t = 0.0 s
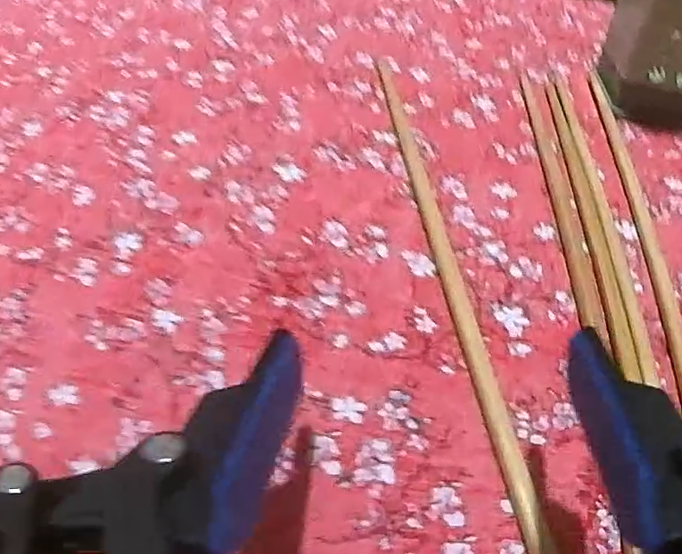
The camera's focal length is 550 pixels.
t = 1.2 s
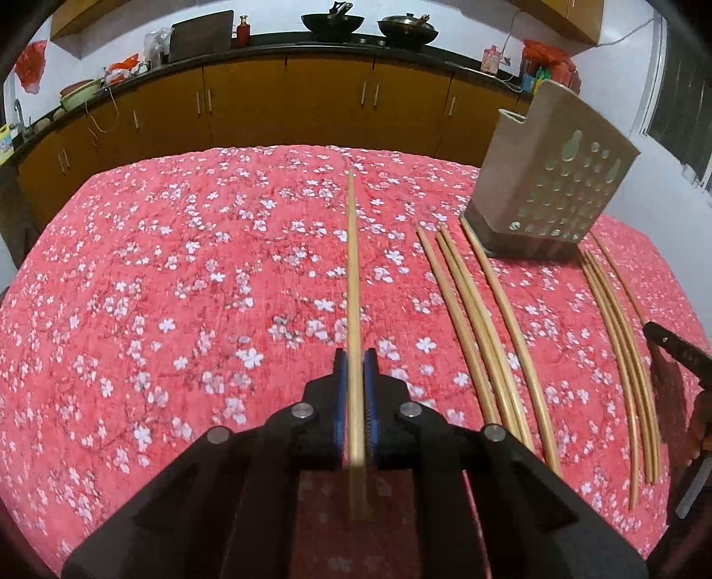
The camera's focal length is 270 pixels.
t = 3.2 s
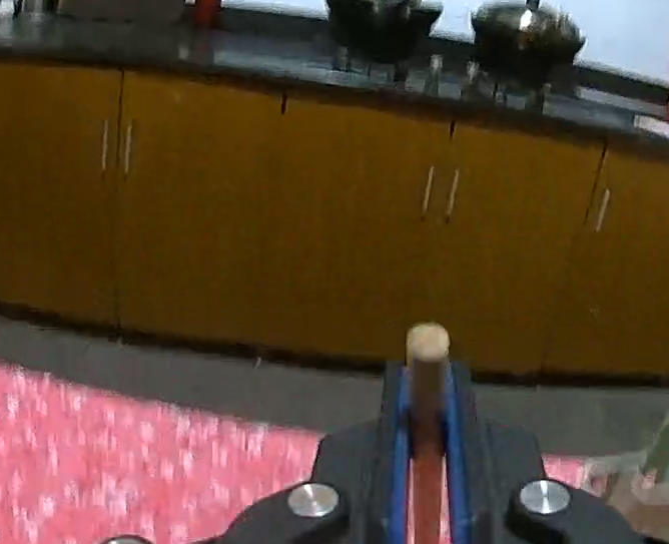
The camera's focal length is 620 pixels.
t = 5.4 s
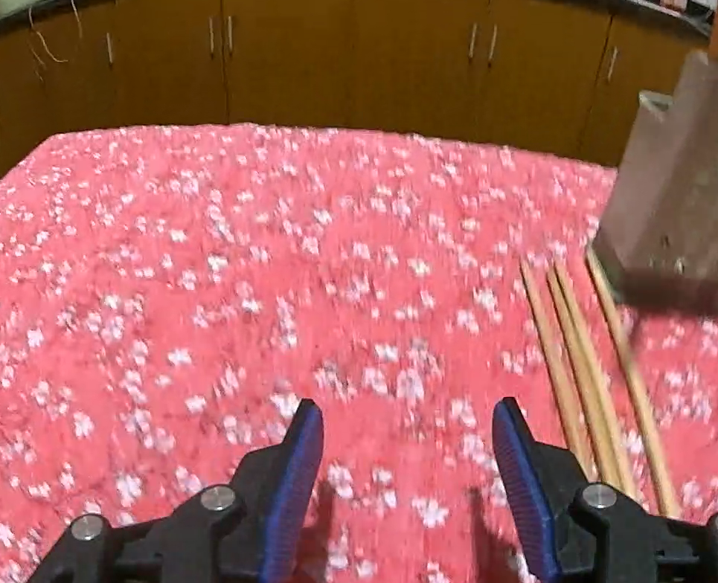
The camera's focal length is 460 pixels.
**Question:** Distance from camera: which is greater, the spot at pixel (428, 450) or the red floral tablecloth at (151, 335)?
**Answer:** red floral tablecloth at (151, 335)

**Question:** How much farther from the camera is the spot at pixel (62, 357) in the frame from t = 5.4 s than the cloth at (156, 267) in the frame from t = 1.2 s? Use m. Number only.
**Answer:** 0.036

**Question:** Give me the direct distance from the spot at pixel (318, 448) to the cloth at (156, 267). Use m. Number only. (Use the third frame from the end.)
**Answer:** 0.164

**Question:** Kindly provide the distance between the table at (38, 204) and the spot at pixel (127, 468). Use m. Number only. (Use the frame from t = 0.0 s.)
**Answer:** 0.176

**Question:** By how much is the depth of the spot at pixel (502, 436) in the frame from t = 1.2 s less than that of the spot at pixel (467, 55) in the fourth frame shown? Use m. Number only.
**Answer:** 1.096

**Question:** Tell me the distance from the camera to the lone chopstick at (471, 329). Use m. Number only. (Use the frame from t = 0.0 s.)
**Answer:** 0.177

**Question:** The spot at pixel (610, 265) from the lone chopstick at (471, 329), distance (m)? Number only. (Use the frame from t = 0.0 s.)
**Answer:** 0.065

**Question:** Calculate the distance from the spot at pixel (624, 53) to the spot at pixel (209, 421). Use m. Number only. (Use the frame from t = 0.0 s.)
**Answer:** 0.271

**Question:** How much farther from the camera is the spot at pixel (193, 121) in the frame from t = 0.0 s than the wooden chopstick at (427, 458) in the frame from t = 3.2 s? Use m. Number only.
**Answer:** 0.139

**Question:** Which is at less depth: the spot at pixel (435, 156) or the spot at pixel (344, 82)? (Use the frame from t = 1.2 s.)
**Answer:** spot at pixel (344, 82)

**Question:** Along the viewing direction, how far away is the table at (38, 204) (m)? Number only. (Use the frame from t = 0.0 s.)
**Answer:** 0.213

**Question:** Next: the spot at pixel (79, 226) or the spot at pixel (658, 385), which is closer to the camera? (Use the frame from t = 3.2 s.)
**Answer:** spot at pixel (79, 226)

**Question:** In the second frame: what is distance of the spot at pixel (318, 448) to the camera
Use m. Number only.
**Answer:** 0.065

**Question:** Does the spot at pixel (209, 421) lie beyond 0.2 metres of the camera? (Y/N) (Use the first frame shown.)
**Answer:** N.

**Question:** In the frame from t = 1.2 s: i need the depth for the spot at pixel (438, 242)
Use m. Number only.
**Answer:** 0.199

